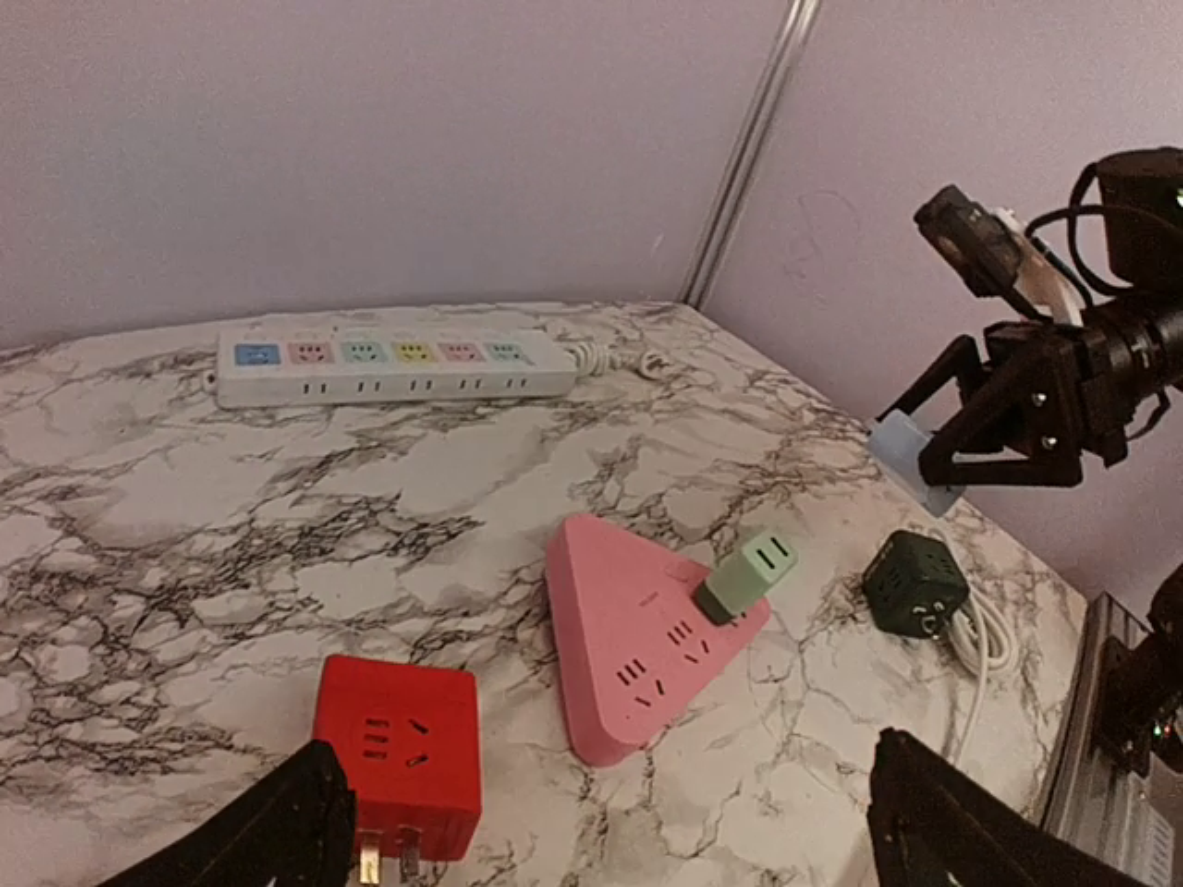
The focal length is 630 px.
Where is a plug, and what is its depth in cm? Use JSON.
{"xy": [758, 564], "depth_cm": 30.4}
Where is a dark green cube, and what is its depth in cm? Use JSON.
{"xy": [914, 583], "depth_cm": 39.1}
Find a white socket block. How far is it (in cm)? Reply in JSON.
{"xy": [318, 364], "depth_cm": 42.4}
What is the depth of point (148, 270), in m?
0.43
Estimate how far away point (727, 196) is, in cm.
85.8
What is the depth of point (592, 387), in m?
0.59
